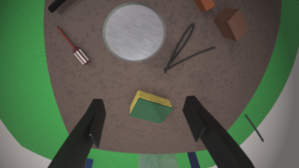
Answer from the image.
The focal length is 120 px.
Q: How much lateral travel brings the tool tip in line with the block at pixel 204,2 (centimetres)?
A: My estimate is 12.5 cm right.
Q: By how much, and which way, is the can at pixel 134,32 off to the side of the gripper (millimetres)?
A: My estimate is 11 mm left.
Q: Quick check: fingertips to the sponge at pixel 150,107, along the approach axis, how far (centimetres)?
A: Approximately 11.8 cm.
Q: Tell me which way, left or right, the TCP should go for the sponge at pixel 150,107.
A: Right.
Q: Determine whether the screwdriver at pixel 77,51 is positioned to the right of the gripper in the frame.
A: no
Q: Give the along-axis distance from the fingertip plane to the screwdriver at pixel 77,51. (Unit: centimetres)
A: Something like 13.9 cm.
